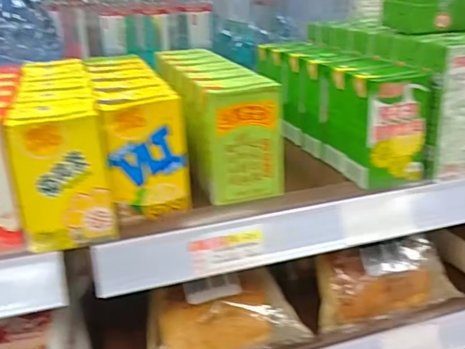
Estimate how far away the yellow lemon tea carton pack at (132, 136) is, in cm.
48.8
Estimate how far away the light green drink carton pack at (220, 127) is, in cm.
52.5
